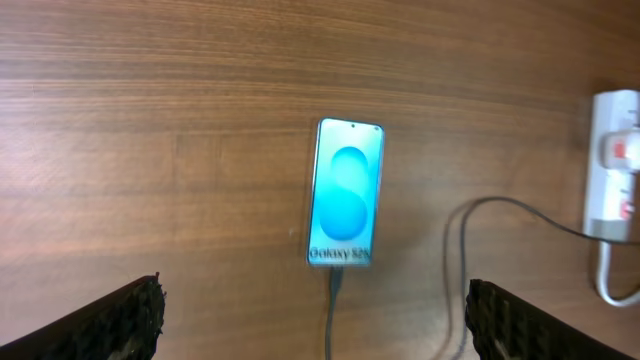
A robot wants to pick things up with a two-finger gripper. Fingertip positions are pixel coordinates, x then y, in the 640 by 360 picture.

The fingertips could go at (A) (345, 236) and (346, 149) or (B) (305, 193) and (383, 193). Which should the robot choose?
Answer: B

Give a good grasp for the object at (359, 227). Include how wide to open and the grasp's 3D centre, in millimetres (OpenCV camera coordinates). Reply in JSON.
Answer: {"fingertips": [[303, 191], [384, 195]], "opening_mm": 90, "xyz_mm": [26, 13, 333]}

